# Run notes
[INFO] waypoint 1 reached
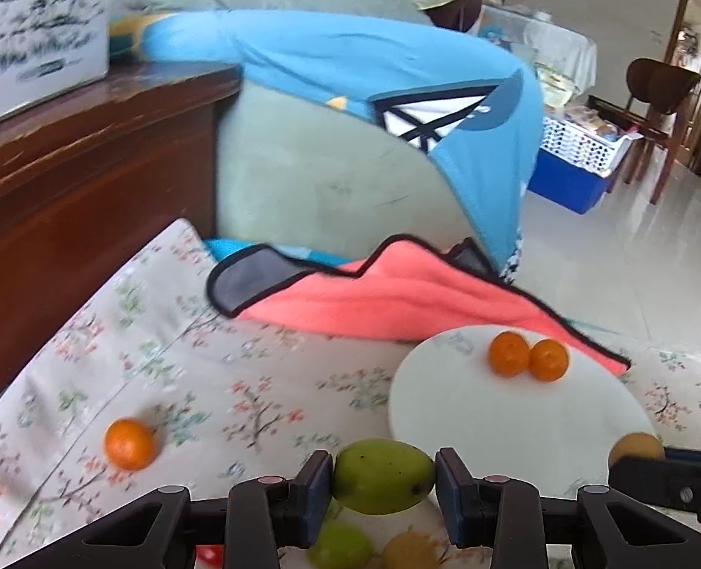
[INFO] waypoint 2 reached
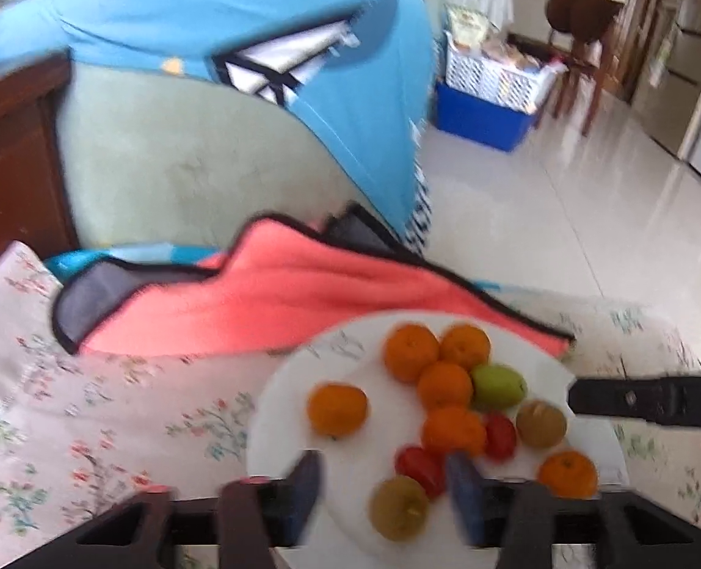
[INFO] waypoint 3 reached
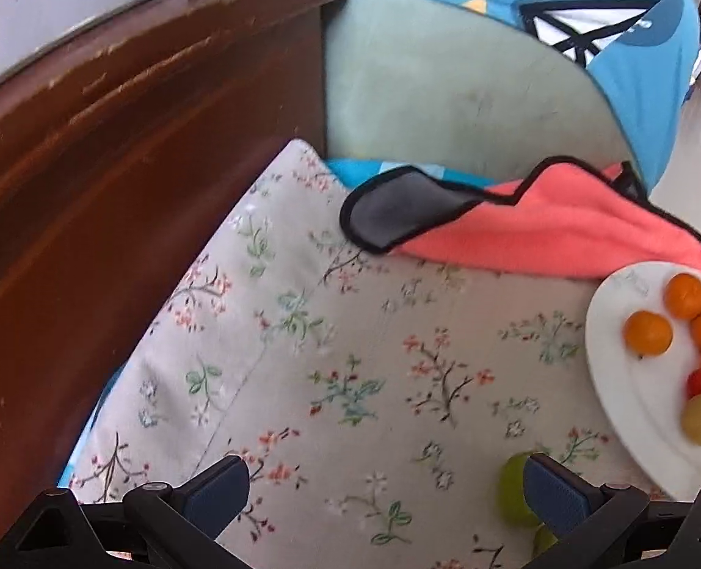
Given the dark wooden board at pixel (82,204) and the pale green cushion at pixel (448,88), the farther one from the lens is the pale green cushion.
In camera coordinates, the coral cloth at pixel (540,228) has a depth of 11.4 inches.
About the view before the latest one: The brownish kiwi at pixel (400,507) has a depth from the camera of 7.0 inches.
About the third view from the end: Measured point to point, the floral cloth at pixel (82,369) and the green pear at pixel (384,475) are 9.4 inches apart.
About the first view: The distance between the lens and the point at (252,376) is 12.1 inches.
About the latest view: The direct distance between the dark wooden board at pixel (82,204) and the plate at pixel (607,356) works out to 11.1 inches.
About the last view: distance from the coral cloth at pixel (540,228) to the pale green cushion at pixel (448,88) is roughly 6.2 inches
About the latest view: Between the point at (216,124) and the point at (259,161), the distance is 2.5 inches.
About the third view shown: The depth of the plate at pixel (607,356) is 9.1 inches.
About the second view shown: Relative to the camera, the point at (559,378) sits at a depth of 10.3 inches.
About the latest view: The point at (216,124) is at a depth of 10.0 inches.
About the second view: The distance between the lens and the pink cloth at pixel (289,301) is 11.2 inches.
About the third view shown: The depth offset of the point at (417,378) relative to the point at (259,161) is -3.1 inches.
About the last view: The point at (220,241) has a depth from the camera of 10.4 inches.
